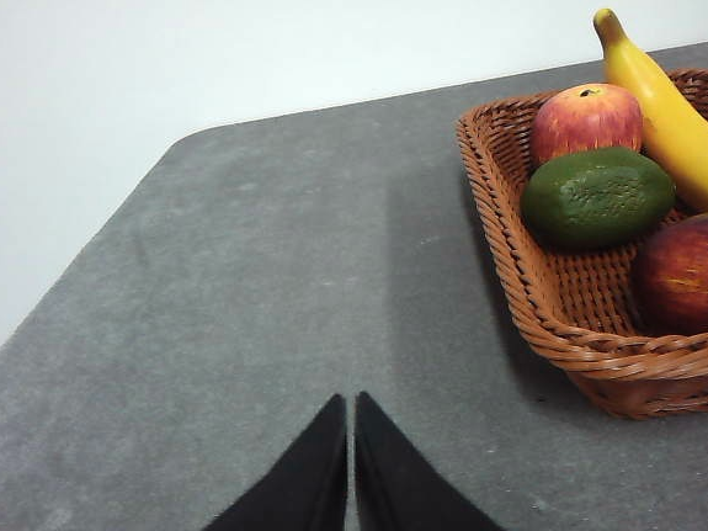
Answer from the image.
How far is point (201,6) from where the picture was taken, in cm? 66.0 cm or so.
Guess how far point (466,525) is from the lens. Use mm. 73 mm, roughly.
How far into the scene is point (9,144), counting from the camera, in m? Approximately 0.744 m.
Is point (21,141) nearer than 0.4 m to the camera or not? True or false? false
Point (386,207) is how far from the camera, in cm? The depth is 45.4 cm.
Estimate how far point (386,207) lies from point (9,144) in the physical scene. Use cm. roughly 57.3 cm
